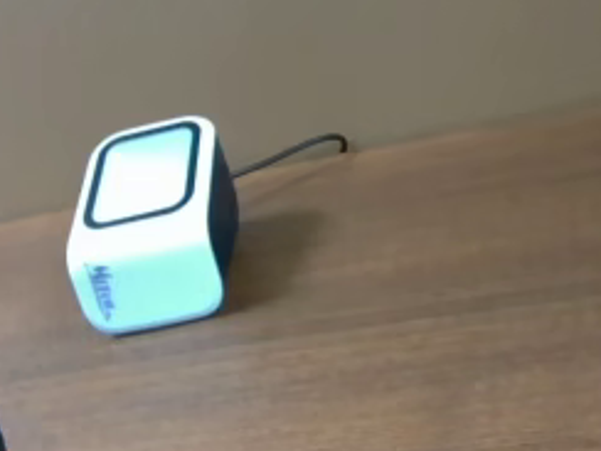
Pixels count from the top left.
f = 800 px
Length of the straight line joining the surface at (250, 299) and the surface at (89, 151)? 10.4 inches
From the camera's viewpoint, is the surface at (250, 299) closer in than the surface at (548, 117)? yes
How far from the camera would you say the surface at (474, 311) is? 16.5 inches
